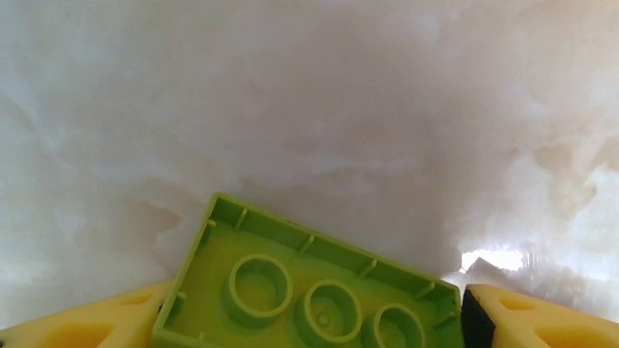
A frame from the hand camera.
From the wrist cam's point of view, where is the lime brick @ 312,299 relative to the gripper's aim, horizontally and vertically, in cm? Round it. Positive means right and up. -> 0, 1
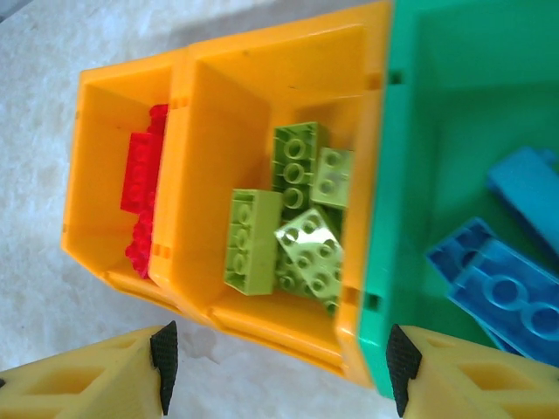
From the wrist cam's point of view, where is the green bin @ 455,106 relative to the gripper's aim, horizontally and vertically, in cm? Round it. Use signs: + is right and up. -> 10, 4
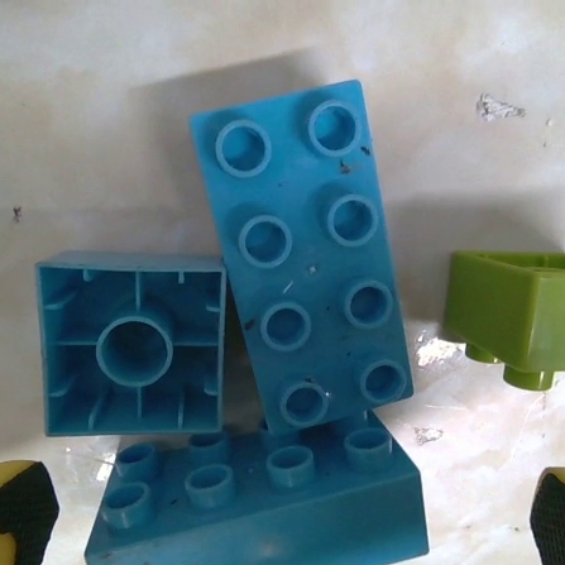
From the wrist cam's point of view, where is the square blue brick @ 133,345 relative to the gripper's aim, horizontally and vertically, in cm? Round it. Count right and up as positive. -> -3, 2
